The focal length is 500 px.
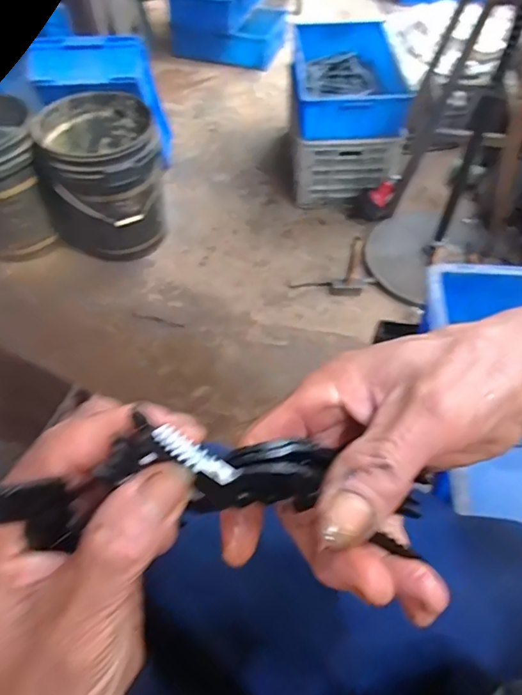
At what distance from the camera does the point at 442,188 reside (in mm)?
2089

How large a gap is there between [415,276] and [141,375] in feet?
3.321

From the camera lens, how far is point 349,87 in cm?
192.2

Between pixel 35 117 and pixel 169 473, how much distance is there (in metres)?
1.879

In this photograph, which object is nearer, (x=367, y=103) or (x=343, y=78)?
(x=367, y=103)

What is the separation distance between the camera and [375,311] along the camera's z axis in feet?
5.314

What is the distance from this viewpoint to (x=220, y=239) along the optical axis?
1835 millimetres

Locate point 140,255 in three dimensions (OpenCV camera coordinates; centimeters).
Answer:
(-43.3, -33.2, 181.1)

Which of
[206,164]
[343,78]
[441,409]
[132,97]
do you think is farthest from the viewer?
[206,164]

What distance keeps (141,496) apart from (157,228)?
5.883 feet

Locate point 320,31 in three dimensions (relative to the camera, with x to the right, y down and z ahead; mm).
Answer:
(233, -1247, 1988)

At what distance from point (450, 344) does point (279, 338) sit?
1402mm

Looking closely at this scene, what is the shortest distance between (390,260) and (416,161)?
1.730ft

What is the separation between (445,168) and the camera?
2.115m

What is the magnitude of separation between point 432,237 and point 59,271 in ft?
4.246

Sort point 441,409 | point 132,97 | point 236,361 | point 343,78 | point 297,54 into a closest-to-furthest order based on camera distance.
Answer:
point 441,409
point 236,361
point 132,97
point 297,54
point 343,78

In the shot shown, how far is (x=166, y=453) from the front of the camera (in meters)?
0.159

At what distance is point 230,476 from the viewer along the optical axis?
171 mm

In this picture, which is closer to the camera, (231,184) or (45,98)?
(45,98)

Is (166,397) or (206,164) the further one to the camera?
(206,164)

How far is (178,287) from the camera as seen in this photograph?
172.4 cm

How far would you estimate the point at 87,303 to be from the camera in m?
1.661

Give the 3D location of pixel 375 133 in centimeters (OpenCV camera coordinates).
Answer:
(39.7, -74.2, 174.4)
